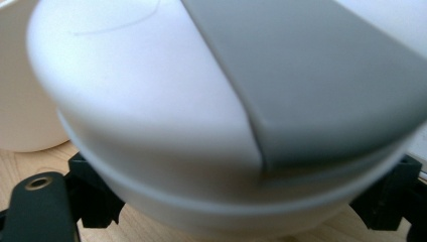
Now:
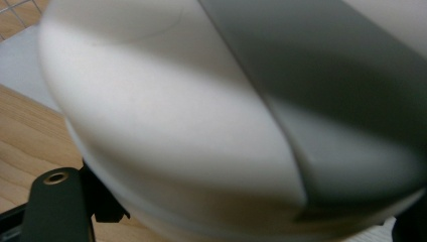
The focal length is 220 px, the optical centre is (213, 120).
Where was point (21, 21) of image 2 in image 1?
out of view
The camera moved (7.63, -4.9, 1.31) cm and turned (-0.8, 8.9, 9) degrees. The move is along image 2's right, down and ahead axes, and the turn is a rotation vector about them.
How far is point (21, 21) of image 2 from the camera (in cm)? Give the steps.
In image 1: out of view, so can't triangulate
Depth by eye ~ 27.7 cm
